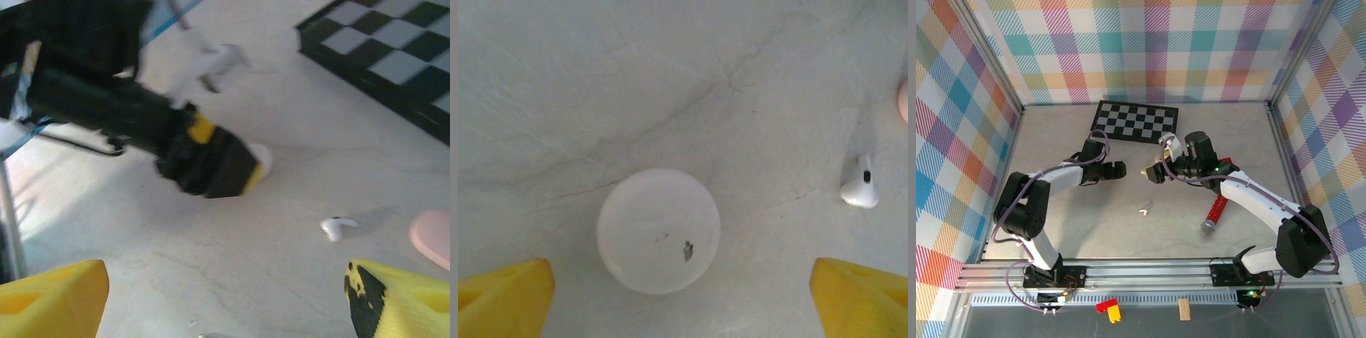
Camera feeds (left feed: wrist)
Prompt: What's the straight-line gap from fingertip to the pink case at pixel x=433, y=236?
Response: about 22 cm

